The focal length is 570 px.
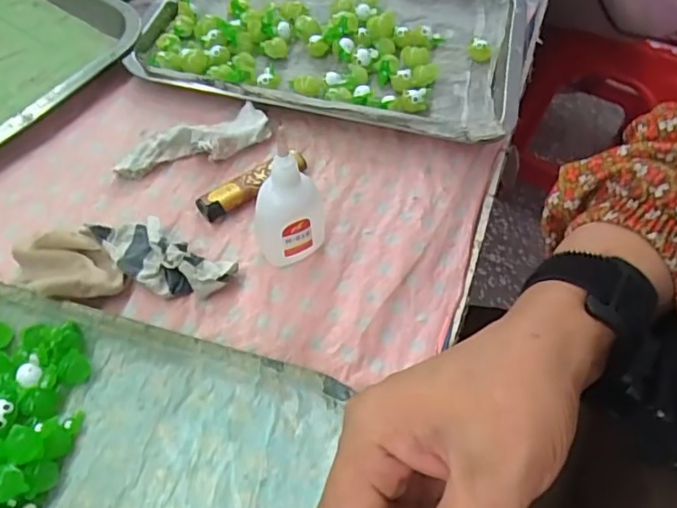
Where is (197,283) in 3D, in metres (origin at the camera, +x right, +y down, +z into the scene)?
(-0.085, 0.018, 0.348)

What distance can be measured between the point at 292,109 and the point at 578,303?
10.55 inches

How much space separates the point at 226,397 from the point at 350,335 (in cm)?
8.1

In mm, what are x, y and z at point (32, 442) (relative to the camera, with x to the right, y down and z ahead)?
(-148, 91, 285)

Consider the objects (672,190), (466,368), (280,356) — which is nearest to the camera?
(466,368)

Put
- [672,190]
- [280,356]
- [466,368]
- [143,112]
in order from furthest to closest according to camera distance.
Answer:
1. [143,112]
2. [280,356]
3. [672,190]
4. [466,368]

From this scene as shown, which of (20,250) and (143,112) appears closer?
(20,250)

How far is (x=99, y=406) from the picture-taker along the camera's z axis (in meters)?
0.31

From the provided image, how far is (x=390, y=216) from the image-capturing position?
39.9cm

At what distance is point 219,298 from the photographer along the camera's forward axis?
1.171 ft

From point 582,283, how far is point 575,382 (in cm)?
5.0

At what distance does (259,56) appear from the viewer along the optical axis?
0.47 metres

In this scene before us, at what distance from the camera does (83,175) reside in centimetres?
40.8

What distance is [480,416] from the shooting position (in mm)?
202

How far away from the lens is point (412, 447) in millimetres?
207

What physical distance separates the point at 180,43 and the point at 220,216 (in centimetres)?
16.0

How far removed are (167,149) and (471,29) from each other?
11.29 inches

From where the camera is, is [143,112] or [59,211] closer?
[59,211]

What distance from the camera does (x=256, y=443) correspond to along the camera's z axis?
1.007 feet

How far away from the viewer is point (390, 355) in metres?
0.35

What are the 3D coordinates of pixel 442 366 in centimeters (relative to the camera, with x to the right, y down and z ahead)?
(4.0, 4.4, 22.3)

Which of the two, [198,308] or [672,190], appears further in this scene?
[198,308]

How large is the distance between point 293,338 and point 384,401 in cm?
13.8
